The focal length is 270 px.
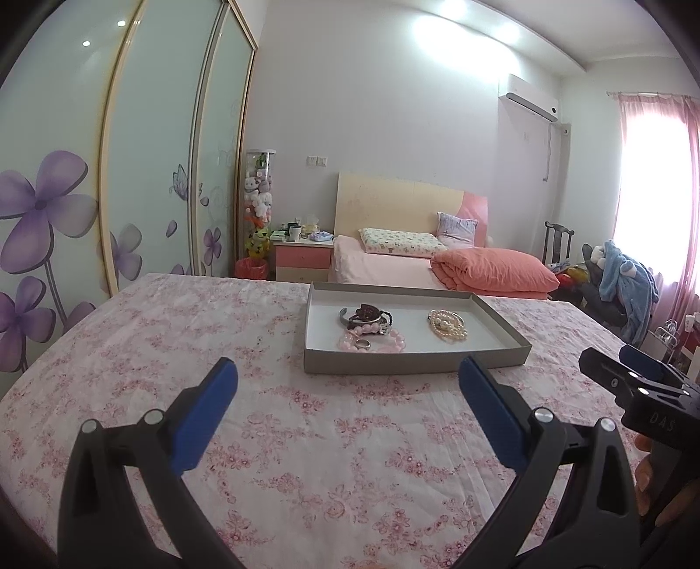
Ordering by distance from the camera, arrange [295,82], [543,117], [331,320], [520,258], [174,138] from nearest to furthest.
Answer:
[331,320] < [174,138] < [520,258] < [295,82] < [543,117]

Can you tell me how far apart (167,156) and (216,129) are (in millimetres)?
630

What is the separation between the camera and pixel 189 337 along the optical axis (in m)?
0.324

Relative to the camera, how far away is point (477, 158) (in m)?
2.222

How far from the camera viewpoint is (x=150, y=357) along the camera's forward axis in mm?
266

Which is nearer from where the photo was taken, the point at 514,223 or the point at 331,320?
the point at 331,320

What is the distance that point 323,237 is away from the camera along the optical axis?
85.38 inches

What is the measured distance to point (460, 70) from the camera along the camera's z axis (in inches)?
72.97

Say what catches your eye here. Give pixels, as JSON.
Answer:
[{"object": "pink bead bracelet", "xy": [385, 343]}, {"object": "silver ring", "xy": [362, 343]}]

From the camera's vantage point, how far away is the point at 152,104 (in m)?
0.723

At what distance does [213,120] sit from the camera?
1360 millimetres

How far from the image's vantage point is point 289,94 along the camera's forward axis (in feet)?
6.131

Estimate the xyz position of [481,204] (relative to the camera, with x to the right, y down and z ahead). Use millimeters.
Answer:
(1294, -800, 2330)

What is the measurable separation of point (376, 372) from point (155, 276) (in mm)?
524

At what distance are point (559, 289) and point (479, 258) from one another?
131.9 cm

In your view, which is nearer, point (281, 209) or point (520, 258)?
point (520, 258)

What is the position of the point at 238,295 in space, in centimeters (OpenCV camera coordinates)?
(-20.3, 1.8, 46.5)

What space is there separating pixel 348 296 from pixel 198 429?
41.9cm
